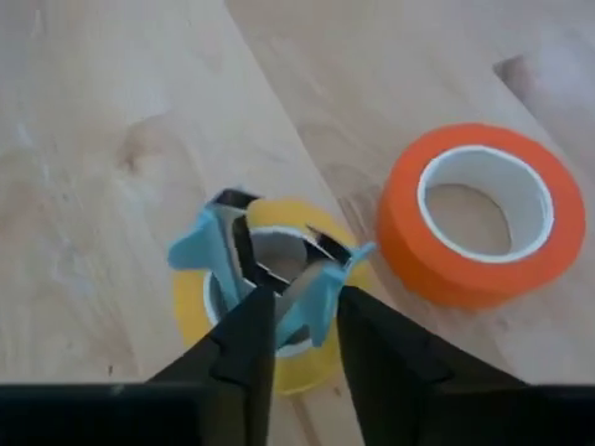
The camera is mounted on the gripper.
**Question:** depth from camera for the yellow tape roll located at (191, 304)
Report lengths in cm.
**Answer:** Estimated at 12.2 centimeters.

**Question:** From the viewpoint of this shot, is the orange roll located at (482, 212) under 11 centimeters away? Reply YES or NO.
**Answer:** NO

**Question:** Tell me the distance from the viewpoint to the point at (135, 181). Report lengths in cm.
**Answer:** Somewhere near 16.8 centimeters.

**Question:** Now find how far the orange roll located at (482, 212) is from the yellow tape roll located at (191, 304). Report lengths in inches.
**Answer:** Around 4.5 inches, point to point.

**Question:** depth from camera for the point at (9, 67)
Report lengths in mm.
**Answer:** The camera is 197 millimeters from the point at (9, 67).

